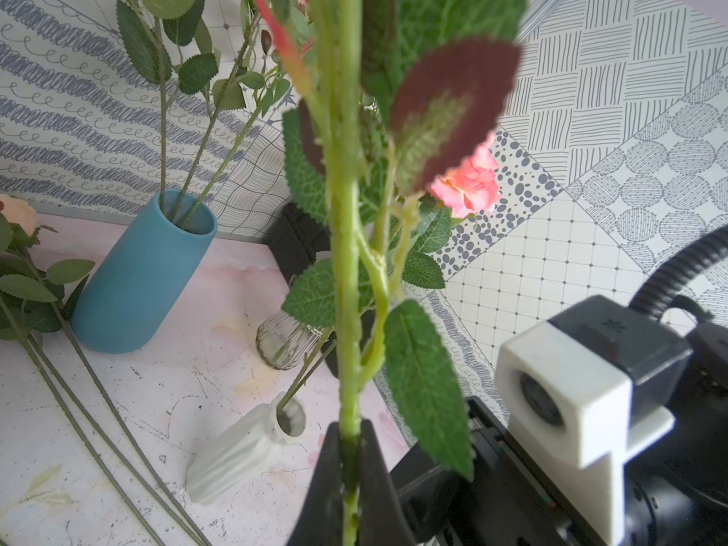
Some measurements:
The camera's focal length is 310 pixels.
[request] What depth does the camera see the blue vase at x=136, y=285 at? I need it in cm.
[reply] It's roughly 34.0 cm from the lens.
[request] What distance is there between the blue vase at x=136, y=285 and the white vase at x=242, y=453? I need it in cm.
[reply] Close to 20.8 cm.
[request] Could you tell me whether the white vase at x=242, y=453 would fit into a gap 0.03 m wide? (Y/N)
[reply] N
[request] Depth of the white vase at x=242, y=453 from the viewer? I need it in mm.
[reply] Around 324 mm.
